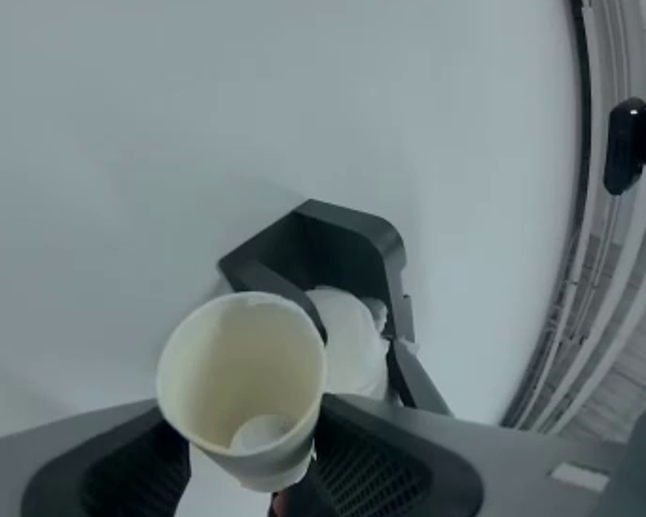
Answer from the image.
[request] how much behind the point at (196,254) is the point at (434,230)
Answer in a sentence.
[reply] The front-to-back separation from the point at (196,254) back to the point at (434,230) is 8.3 inches.
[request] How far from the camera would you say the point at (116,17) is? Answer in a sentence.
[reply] From the lens, the point at (116,17) is about 5.1 inches away.
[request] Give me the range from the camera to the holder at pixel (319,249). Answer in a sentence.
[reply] The range from the camera to the holder at pixel (319,249) is 10.3 inches.
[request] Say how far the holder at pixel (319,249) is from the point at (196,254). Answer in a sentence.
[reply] In the real scene, the holder at pixel (319,249) and the point at (196,254) are separated by 4.3 inches, point to point.
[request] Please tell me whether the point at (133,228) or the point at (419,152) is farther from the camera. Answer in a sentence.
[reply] For the point at (133,228) versus the point at (419,152), the deeper object is the point at (419,152).
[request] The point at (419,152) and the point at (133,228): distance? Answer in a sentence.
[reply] Between the point at (419,152) and the point at (133,228), the distance is 13.1 inches.
